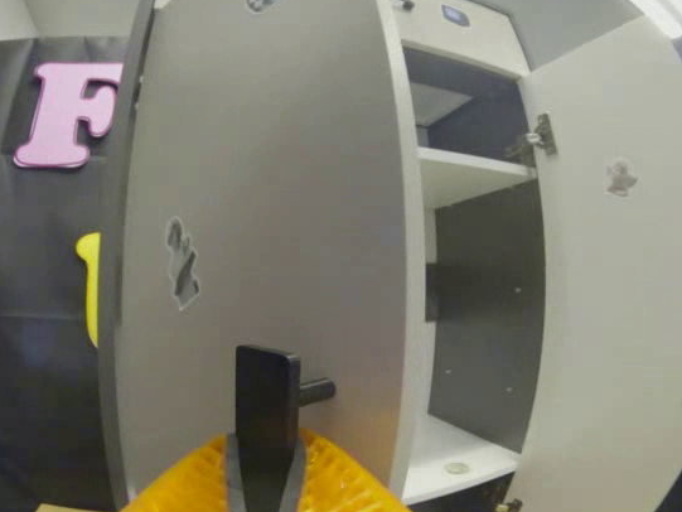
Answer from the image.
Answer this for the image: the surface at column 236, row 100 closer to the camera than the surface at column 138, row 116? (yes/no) Yes.
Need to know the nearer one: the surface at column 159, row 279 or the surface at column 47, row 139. The surface at column 159, row 279.
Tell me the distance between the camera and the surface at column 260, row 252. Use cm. 18.2 centimetres.
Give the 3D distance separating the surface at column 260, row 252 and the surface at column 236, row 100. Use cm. 10.1 centimetres.
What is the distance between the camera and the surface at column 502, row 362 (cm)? 54.6 centimetres.
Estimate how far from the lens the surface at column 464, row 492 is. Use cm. 53.3 centimetres.
